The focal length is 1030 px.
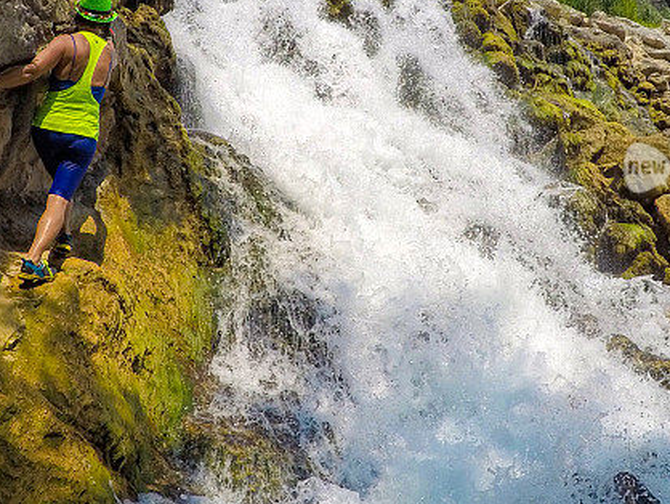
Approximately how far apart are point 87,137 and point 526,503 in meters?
4.00

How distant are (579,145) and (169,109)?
603 centimetres

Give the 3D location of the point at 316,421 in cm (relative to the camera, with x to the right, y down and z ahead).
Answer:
(-14, 131, 814)

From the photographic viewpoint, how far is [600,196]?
12.5 meters

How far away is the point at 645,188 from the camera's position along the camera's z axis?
41.6 ft

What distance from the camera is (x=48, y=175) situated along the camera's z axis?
772 centimetres

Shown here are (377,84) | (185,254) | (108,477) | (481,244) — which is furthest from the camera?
(377,84)

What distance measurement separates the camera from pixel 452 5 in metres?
15.3

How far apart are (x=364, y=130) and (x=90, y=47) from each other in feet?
20.3

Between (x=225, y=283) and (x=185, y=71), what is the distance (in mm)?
3376

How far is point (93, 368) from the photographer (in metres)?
7.07

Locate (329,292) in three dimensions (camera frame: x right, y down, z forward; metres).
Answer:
(-0.05, 0.36, 9.26)

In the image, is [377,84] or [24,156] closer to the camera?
[24,156]

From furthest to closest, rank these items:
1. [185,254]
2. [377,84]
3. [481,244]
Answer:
[377,84], [481,244], [185,254]

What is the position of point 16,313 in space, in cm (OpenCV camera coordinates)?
(-208, 40, 679)

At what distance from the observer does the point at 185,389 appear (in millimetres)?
7873

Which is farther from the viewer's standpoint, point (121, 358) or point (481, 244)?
point (481, 244)

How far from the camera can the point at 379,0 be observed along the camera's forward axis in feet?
50.0

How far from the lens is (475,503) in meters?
7.45

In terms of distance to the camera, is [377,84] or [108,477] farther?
[377,84]

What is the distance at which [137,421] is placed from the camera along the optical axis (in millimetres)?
7226

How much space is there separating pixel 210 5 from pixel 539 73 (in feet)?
15.9

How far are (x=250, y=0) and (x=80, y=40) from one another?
8.08 metres
